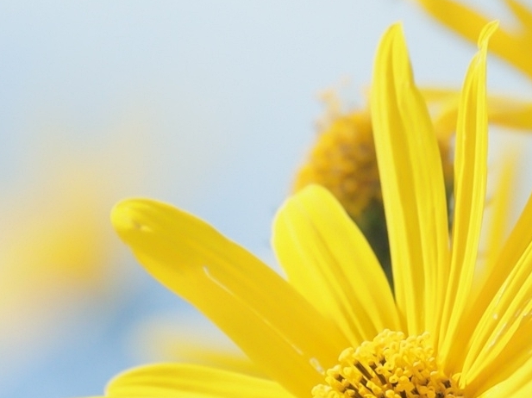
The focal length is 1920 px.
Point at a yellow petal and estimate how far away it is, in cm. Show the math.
Location: (466, 193)
Edges: (446, 368), (490, 26)
Span in pixels = sqrt((490 - 446)^2 + (368 - 26)^2) = 345 px
Real span: about 3.2 cm
Distance from the camera = focal length * real span / span in pixels = 1920 * 3.2 / 345 = 17.8 cm
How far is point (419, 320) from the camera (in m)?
0.191
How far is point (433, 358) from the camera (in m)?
0.186
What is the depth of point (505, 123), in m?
0.221
